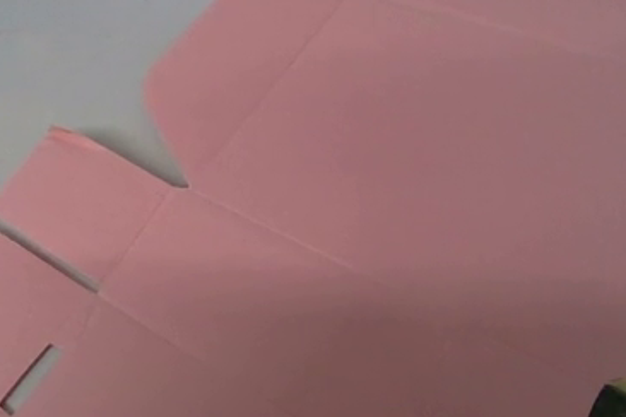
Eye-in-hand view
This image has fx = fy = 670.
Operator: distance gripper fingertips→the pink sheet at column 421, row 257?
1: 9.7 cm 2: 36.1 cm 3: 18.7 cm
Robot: 1: 9.7 cm
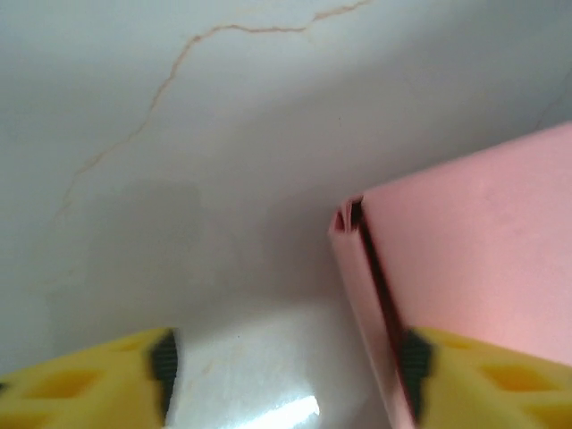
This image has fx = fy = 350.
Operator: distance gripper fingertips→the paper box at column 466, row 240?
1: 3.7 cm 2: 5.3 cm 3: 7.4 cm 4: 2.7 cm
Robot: 3: 7.4 cm
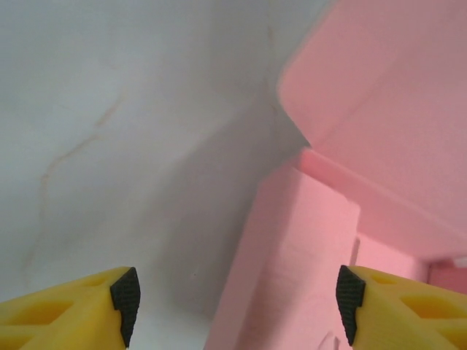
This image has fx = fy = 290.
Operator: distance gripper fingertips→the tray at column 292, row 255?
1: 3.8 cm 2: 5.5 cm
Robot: 1: 3.8 cm
